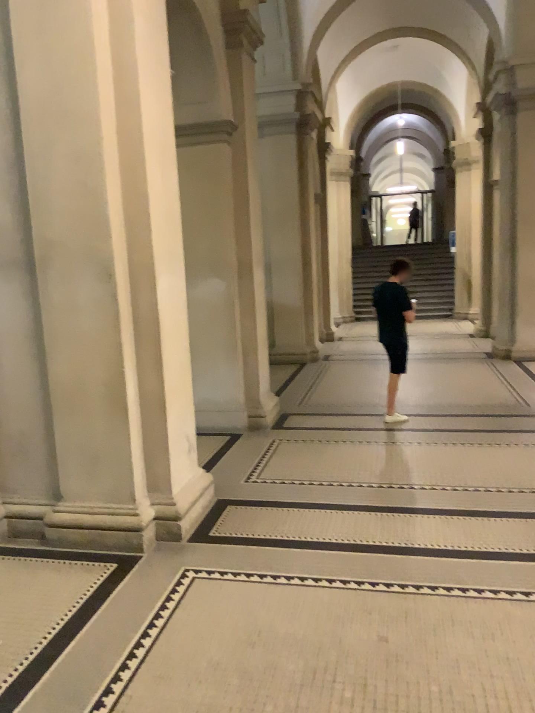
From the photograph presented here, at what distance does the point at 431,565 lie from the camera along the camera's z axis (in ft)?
11.4

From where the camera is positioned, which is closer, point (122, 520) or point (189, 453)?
point (122, 520)

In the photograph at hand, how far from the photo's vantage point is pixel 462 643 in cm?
277

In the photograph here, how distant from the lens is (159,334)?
3848 millimetres

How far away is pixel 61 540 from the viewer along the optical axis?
3924mm

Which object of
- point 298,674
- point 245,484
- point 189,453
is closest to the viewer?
point 298,674

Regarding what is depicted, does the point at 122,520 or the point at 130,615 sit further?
the point at 122,520

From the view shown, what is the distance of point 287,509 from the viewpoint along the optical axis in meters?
4.37

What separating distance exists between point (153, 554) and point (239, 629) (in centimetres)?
101

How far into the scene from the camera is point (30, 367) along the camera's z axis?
401cm

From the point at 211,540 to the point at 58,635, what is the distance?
1.19m

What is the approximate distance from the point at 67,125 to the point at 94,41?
0.50 meters

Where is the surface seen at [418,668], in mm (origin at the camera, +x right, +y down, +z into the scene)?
(658, 1384, 2623)

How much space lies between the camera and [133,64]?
363 centimetres

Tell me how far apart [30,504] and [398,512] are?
254 centimetres

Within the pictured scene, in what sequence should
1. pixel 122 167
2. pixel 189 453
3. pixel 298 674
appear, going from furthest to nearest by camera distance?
pixel 189 453 → pixel 122 167 → pixel 298 674

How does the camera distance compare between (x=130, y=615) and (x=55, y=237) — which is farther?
(x=55, y=237)

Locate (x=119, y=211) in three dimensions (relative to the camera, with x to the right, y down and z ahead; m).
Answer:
(-0.91, -0.87, 3.65)

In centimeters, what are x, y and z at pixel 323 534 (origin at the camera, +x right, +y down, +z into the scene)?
(36, 120, 394)

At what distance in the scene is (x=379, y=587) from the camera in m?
3.28

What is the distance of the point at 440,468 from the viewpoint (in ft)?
16.1

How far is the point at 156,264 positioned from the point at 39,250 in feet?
2.36

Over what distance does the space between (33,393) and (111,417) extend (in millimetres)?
645
